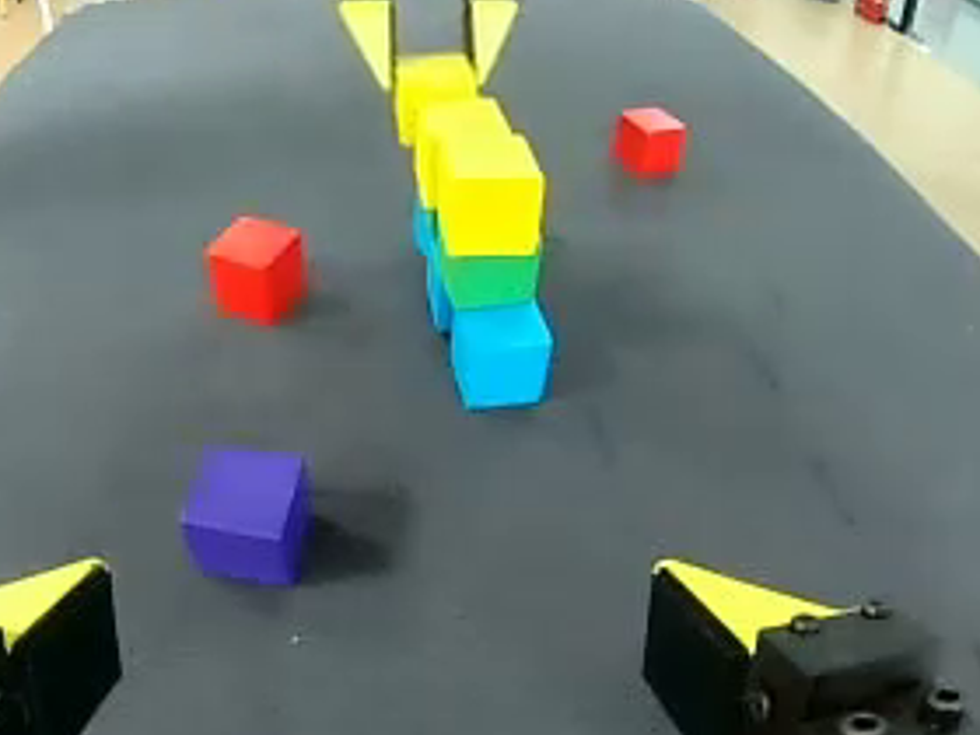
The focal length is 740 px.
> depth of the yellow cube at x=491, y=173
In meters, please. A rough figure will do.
About 0.23m
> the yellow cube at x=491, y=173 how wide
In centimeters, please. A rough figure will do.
About 3cm
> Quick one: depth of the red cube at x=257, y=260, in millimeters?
About 290mm
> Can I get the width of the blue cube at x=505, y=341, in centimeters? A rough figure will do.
About 3cm
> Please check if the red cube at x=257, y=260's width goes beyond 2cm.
Yes
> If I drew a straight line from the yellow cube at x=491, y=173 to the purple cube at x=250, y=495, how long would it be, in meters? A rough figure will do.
About 0.12m
